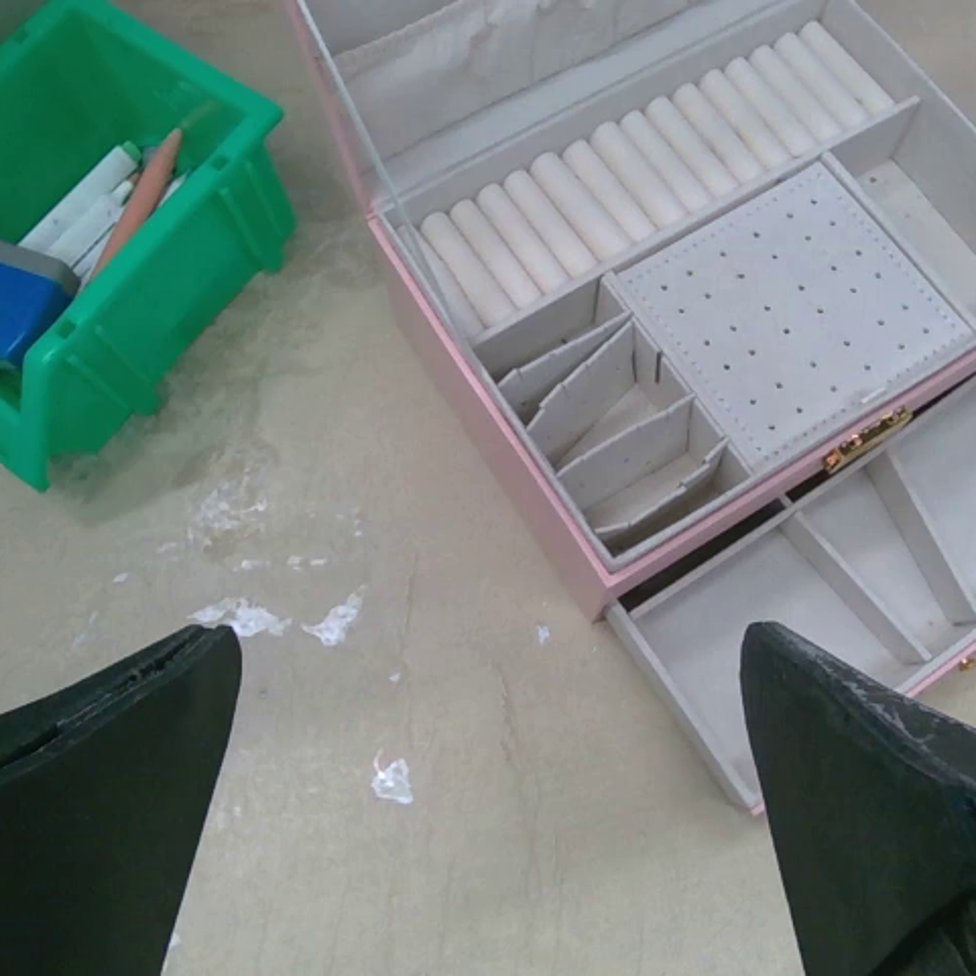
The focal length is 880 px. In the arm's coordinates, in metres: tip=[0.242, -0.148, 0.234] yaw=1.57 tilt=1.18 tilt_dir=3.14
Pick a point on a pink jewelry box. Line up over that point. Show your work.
Pink jewelry box: pixel (761, 462)
Spot straight below the gripper: (508, 741)
Offset right in the picture ~ 0.092 m
Offset up in the picture ~ 0.091 m
Picture right, in the arm's axes = (cos(yaw), sin(yaw)) = (cos(1.57), sin(1.57)) = (0.001, 1.000)
Picture up, in the arm's axes = (-sin(yaw), cos(yaw)) = (-1.000, 0.001)
Move = offset right * picture right + offset up * picture up = 0.092 * (0.001, 1.000) + 0.091 * (-1.000, 0.001) = (-0.091, 0.092) m
New position = tip + move = (0.242, -0.148) + (-0.091, 0.092) = (0.151, -0.056) m
Distance to move = sqrt((-0.091)**2 + 0.092**2) = 0.129 m
Lined up before moving (within 0.02 m)? 0.129 >= 0.02, so no
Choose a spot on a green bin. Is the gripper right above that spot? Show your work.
Green bin: pixel (84, 86)
Spot straight below the gripper: (508, 741)
Offset right in the picture ~ -0.194 m
Offset up in the picture ~ 0.281 m
Picture right, in the arm's axes = (cos(yaw), sin(yaw)) = (cos(1.57), sin(1.57)) = (0.001, 1.000)
Picture up, in the arm's axes = (-sin(yaw), cos(yaw)) = (-1.000, 0.001)
Move = offset right * picture right + offset up * picture up = -0.194 * (0.001, 1.000) + 0.281 * (-1.000, 0.001) = (-0.281, -0.194) m
New position = tip + move = (0.242, -0.148) + (-0.281, -0.194) = (-0.039, -0.342) m
Distance to move = sqrt((-0.281)**2 + (-0.194)**2) = 0.341 m
Lined up (within 0.02 m)? 0.341 >= 0.02, so no
